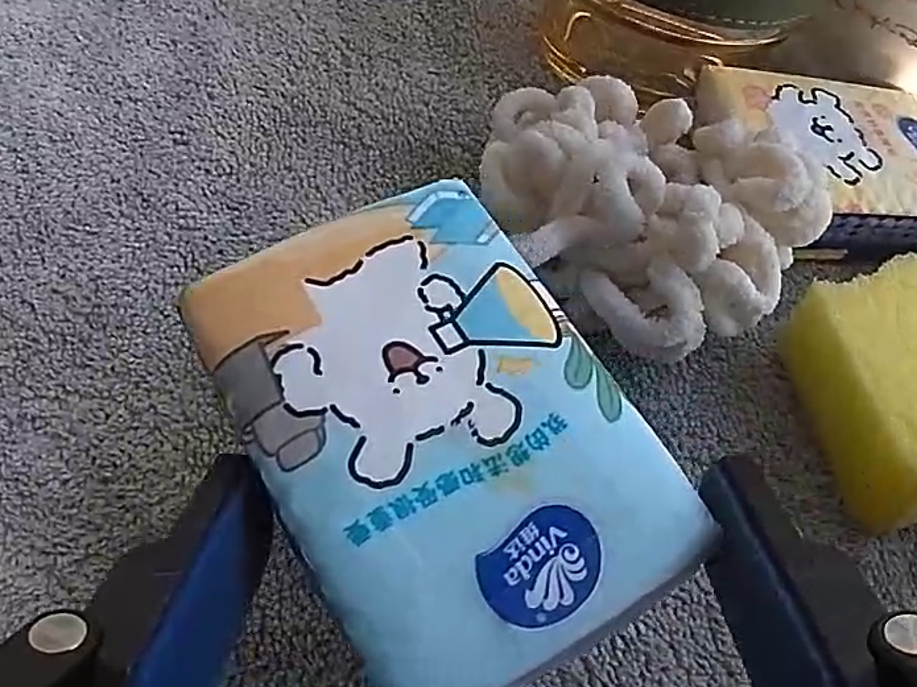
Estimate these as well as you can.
1. What is the distance between the camera and the blue tissue pack at pixel <449, 437>? Roughly is fine. Tell me briefly.
Around 11 centimetres.
2. How much jaw opening does the blue tissue pack at pixel <449, 437> require? Roughly is fine. Tell me briefly.
I'd say 5 centimetres.
